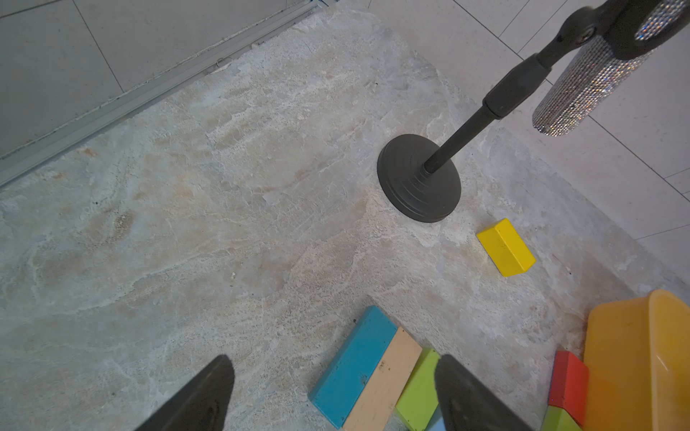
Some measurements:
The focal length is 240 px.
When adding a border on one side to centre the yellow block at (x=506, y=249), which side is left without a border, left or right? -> Left
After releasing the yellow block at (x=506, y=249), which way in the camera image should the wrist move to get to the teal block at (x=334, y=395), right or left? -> Left
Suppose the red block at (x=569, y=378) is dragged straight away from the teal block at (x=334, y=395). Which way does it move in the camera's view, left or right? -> Right
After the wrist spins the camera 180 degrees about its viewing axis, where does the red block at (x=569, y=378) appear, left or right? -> Left
